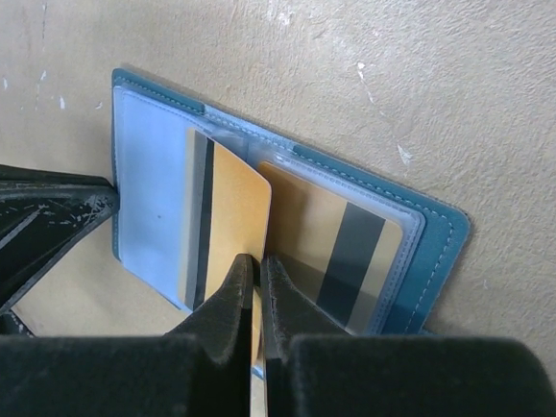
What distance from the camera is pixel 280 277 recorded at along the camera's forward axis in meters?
0.116

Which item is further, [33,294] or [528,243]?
[33,294]

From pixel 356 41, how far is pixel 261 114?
0.135 feet

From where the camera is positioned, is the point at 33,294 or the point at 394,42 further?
the point at 33,294

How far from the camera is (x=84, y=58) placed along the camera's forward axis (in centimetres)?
20.1

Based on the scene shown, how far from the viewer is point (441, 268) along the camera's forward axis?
0.398 ft

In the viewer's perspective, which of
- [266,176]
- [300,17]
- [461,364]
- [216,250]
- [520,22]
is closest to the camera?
[461,364]

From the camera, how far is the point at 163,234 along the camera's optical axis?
7.47 inches

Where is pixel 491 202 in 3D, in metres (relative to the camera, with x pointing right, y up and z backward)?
(0.055, 0.002, -0.110)

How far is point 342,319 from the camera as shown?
0.144 meters

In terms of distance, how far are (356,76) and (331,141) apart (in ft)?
0.069

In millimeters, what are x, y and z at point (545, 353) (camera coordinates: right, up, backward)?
(71, -38, -111)

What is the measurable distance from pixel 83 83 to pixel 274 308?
17.4 centimetres

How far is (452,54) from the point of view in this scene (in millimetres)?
106

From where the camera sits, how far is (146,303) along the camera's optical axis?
0.749 ft

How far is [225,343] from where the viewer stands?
7.2 cm

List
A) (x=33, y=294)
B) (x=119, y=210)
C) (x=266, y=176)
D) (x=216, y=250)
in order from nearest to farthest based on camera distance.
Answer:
1. (x=266, y=176)
2. (x=216, y=250)
3. (x=119, y=210)
4. (x=33, y=294)

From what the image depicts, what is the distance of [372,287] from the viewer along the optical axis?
13.5cm

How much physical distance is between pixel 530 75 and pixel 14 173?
19.4 cm

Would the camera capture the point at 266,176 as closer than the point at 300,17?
No

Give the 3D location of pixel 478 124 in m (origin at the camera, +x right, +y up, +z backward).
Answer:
(0.050, 0.021, -0.107)

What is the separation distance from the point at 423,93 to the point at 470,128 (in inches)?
0.59

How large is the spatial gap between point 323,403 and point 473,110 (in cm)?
9.7
